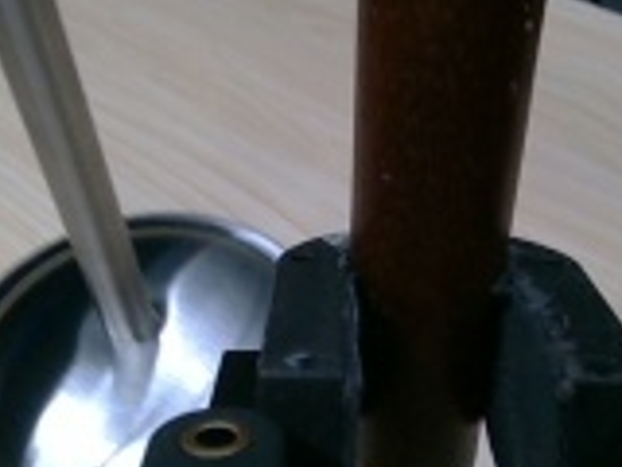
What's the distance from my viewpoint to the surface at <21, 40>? Roughly 21.5cm
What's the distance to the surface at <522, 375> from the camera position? Roughly 8.3cm
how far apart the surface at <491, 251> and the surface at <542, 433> Roughly 2.0cm
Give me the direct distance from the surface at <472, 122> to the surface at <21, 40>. Roughly 16.6cm
